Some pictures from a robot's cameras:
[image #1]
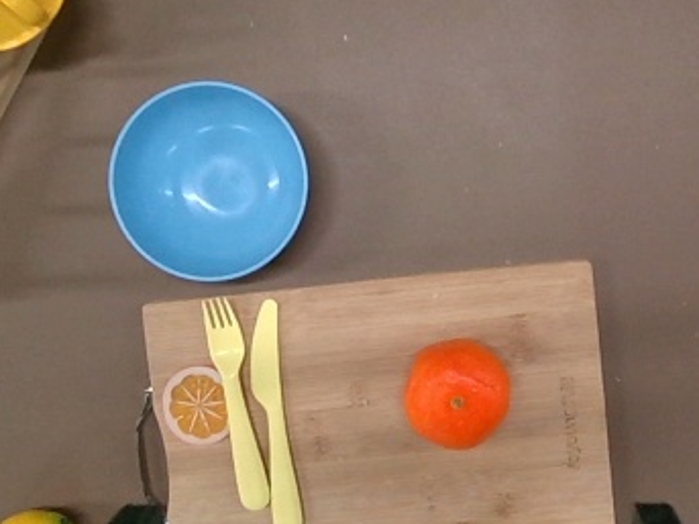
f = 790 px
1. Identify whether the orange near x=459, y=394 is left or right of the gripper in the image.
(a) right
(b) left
a
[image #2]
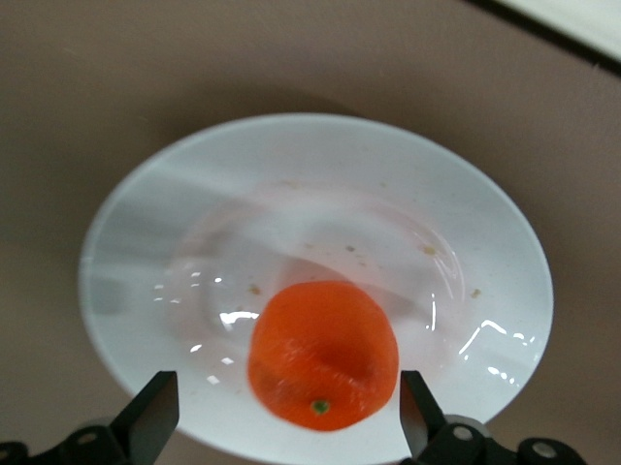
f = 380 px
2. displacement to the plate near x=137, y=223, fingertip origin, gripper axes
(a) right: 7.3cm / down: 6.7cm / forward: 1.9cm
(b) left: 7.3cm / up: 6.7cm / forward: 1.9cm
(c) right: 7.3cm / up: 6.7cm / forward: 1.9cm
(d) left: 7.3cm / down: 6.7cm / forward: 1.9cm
b
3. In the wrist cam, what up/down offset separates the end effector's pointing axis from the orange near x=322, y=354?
Up: 1.0cm
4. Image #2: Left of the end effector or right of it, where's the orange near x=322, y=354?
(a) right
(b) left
a
